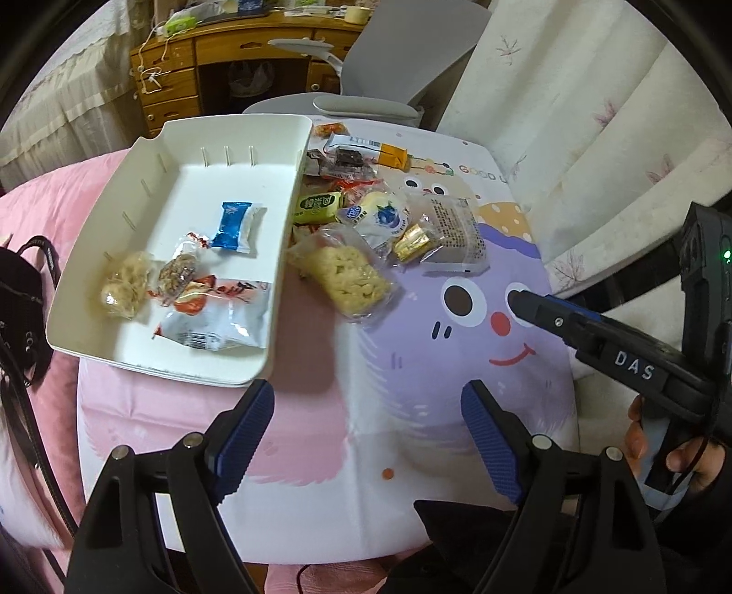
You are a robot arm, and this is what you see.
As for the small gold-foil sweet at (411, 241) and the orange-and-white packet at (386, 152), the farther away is the orange-and-white packet.
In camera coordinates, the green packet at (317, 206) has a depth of 31.0 cm.
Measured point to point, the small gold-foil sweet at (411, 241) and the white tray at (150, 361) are 32.1 cm apart.
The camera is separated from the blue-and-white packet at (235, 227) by 28.2 cm.
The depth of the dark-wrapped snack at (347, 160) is 36.0 cm.
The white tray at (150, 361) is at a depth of 23.2 cm.
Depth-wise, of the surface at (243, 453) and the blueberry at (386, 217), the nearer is the surface at (243, 453).
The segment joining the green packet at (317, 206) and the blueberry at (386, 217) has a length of 8.2 cm.
